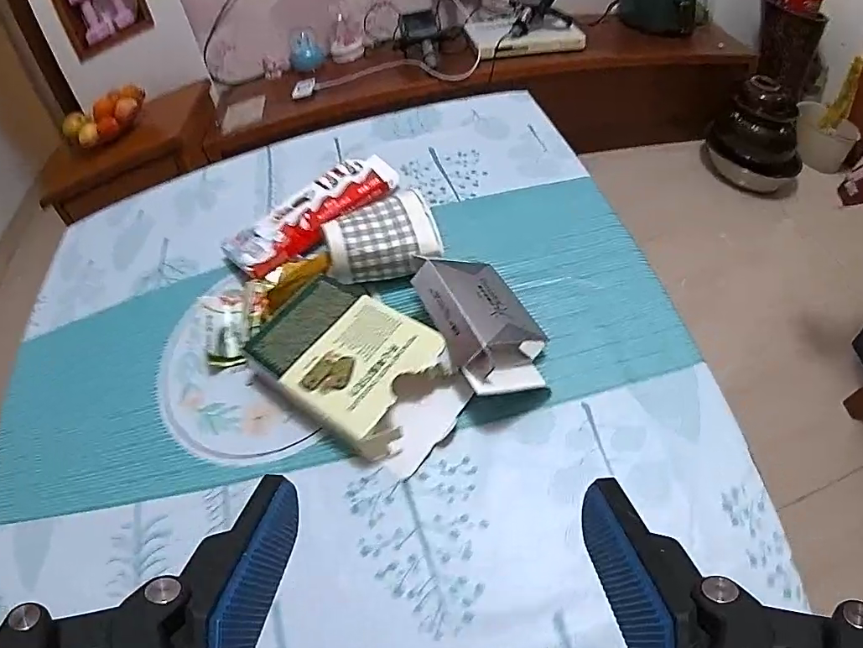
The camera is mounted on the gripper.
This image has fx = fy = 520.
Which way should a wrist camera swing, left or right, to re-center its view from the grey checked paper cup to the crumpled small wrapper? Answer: Left.
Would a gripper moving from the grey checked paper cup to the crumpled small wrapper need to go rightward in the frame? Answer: No.
